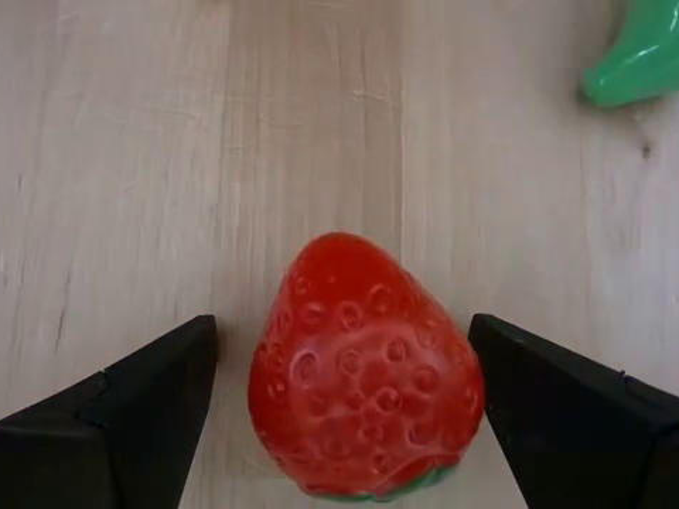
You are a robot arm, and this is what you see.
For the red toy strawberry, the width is 3.9 cm.
